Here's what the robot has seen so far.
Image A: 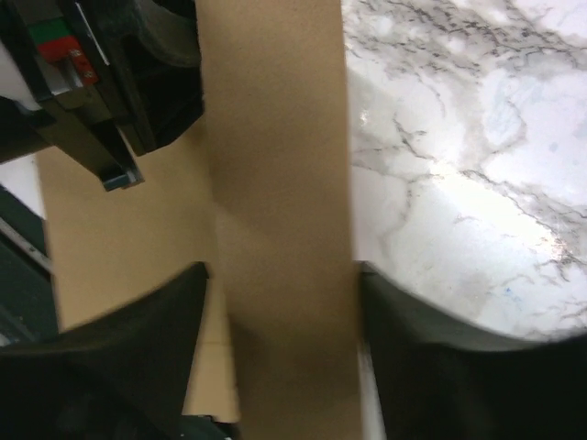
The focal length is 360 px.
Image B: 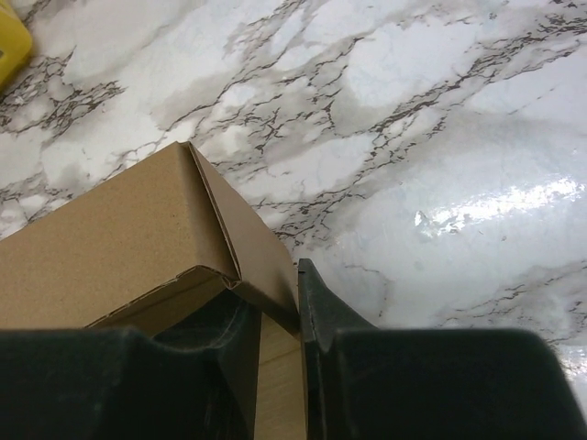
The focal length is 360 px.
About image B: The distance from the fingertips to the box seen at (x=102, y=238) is 0.069m.
